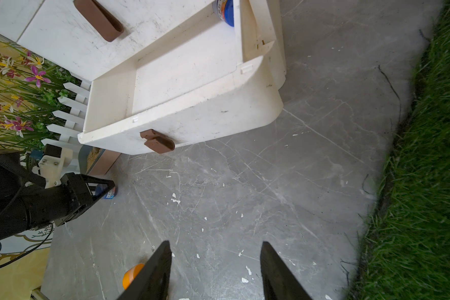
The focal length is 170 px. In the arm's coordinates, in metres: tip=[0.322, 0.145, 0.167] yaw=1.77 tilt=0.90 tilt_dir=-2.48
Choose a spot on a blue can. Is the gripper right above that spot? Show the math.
Blue can: pixel (225, 10)
Going straight down, the gripper lands at: (270, 228)
Error right in the picture ≈ -0.008 m
Error up in the picture ≈ 0.237 m
Picture right, in the arm's axes = (cos(yaw), sin(yaw)) = (cos(1.77), sin(1.77)) = (-0.198, 0.980)
Picture up, in the arm's axes = (-sin(yaw), cos(yaw)) = (-0.980, -0.198)
Move = error right × picture right + error up × picture up = -0.008 × (-0.198, 0.980) + 0.237 × (-0.980, -0.198) = (-0.231, -0.055) m
Goal = tip + move = (0.322, 0.145) + (-0.231, -0.055) = (0.091, 0.090) m
Distance to move = √((-0.231)² + (-0.055)²) = 0.237 m
Lined up (within 0.02 m)? 0.237 ≥ 0.02, so no
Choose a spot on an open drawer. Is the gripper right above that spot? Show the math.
Open drawer: pixel (187, 65)
Going straight down, the gripper lands at: (270, 228)
Error right in the picture ≈ -0.082 m
Error up in the picture ≈ 0.212 m
Picture right, in the arm's axes = (cos(yaw), sin(yaw)) = (cos(1.77), sin(1.77)) = (-0.198, 0.980)
Picture up, in the arm's axes = (-sin(yaw), cos(yaw)) = (-0.980, -0.198)
Move = error right × picture right + error up × picture up = -0.082 × (-0.198, 0.980) + 0.212 × (-0.980, -0.198) = (-0.192, -0.122) m
Goal = tip + move = (0.322, 0.145) + (-0.192, -0.122) = (0.130, 0.023) m
Distance to move = √((-0.192)² + (-0.122)²) = 0.227 m
Lined up (within 0.02 m)? 0.227 ≥ 0.02, so no
